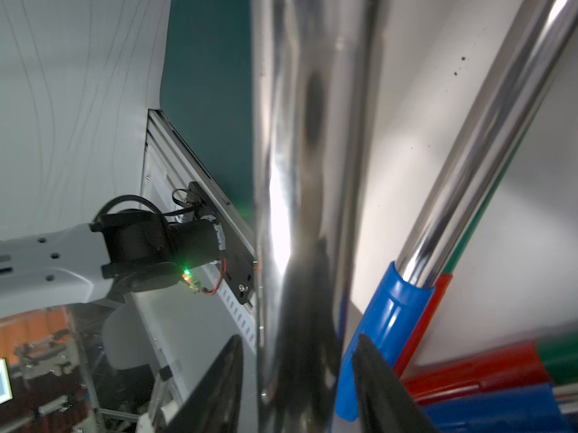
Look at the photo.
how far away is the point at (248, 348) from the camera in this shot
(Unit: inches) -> 14.1
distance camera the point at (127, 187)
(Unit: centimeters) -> 53.2
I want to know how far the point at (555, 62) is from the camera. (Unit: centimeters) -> 9.4
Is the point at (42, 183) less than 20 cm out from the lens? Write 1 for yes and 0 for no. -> 0
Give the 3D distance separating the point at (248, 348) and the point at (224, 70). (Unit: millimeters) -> 361
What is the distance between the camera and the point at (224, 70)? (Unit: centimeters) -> 31.5
